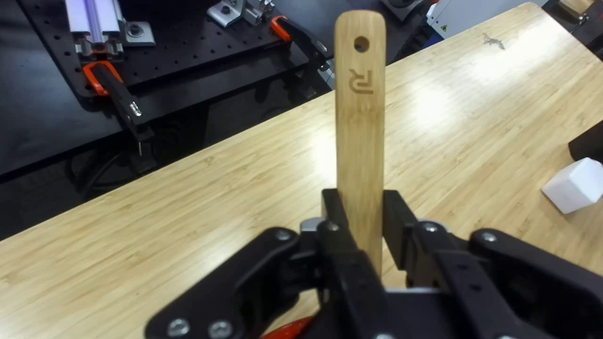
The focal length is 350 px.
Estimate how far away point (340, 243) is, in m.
0.12
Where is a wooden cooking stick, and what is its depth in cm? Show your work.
Pixel: (361, 24)
Opposite edges: (336, 143), (383, 143)
Apparent size = 383 − 336 = 47 px
Physical size ≈ 2.2 cm
Distance = focal length × physical size ÷ apparent size = 350 × 2.2 ÷ 47 = 16.4 cm
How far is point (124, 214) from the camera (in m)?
0.24
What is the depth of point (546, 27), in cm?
58.7
